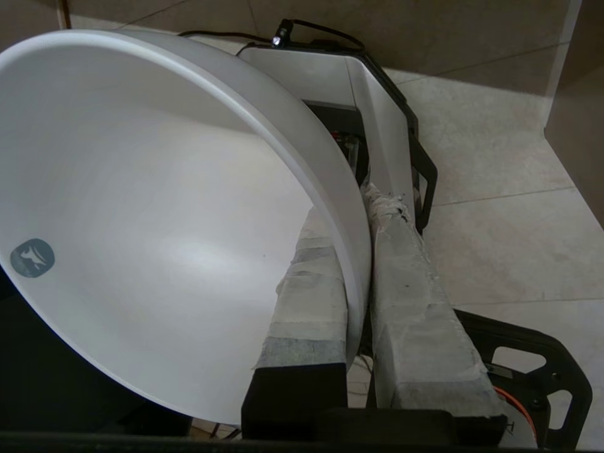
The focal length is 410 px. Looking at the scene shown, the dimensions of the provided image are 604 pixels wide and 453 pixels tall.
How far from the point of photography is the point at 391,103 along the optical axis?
0.784 meters

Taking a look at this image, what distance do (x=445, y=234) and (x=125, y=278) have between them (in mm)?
1062

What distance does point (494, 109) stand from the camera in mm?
940

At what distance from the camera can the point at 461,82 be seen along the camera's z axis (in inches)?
36.91

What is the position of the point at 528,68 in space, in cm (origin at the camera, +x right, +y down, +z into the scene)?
(50.5, -35.3, 88.1)

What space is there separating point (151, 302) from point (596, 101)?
0.711 m

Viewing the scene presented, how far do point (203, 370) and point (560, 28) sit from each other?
0.997m

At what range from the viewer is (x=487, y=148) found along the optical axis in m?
0.986

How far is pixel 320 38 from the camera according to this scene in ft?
3.088

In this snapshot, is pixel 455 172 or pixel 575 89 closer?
pixel 575 89

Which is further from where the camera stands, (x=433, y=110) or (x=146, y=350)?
(x=433, y=110)

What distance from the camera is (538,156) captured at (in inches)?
37.64

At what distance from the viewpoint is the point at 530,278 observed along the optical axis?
1.106 m

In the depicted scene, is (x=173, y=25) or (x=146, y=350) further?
(x=173, y=25)

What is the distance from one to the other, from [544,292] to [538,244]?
162 mm

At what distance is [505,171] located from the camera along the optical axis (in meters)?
0.997

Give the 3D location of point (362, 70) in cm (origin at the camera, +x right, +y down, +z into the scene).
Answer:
(11.4, -29.5, 76.8)
